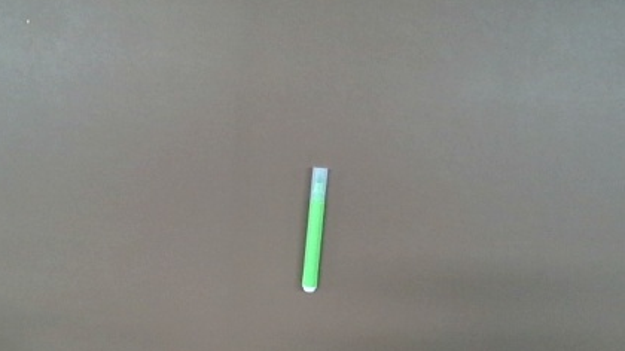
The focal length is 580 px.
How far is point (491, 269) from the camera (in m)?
0.61
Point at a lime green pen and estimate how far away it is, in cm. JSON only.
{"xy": [320, 174], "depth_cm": 58.9}
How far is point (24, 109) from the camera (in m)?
0.58
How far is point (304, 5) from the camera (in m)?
0.56
